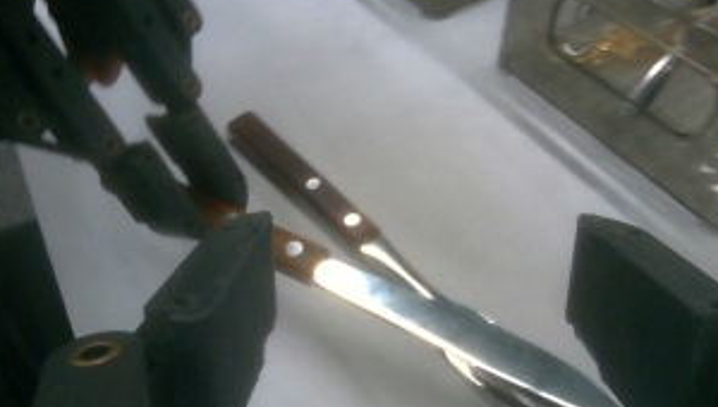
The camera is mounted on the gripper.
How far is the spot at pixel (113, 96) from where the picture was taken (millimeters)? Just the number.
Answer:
288
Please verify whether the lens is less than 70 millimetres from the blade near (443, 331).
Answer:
No
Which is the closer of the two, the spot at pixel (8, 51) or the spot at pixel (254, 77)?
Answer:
spot at pixel (8, 51)
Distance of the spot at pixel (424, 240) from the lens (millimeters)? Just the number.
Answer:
223
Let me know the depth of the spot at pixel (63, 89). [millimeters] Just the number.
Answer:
144
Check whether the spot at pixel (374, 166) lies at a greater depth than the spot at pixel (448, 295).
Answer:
Yes
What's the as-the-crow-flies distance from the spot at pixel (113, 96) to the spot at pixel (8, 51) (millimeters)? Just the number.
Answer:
158
